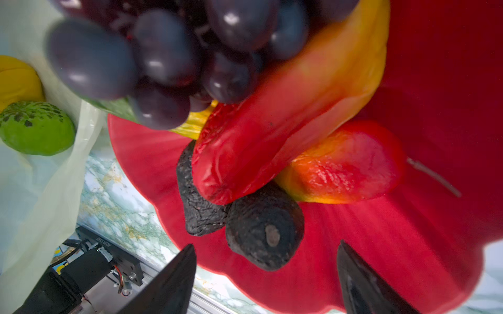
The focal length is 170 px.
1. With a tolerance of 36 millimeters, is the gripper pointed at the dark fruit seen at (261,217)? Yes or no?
Yes
